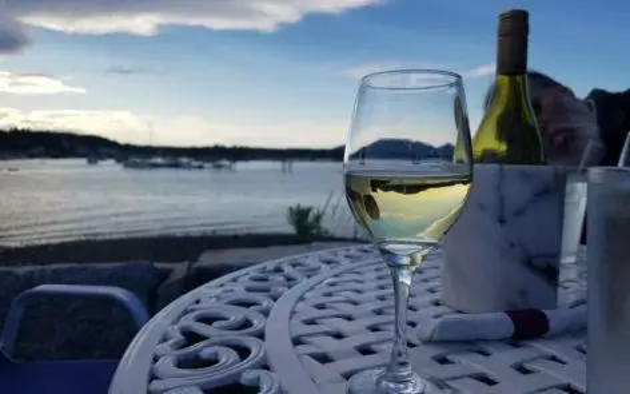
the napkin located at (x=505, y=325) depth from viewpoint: 811 mm
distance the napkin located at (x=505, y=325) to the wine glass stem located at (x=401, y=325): 136 mm
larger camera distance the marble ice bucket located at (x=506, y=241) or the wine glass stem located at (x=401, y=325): the marble ice bucket
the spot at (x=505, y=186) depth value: 879 mm
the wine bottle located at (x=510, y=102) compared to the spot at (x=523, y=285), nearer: the spot at (x=523, y=285)
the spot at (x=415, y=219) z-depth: 734 mm
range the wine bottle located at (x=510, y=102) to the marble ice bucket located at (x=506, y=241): 196 mm
